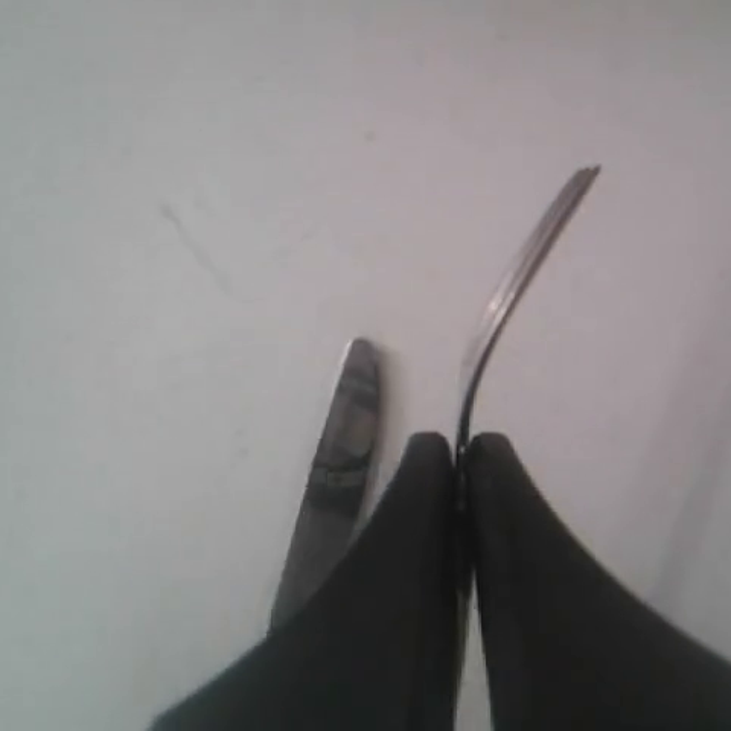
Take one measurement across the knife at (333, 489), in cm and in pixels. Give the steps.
Physical size: about 1.7 cm
Opposite edges: (308, 482), (362, 497)
Apparent size = sqrt((362 - 308)^2 + (497 - 482)^2) = 56 px
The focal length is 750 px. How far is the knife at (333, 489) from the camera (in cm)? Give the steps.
Depth = focal length * physical size / apparent size = 750 * 1.7 / 56 = 22.8 cm
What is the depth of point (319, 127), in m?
0.25
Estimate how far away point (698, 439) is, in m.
0.22
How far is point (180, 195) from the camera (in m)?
0.25
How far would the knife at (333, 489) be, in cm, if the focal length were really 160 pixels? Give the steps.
Depth = focal length * physical size / apparent size = 160 * 1.7 / 56 = 4.9 cm
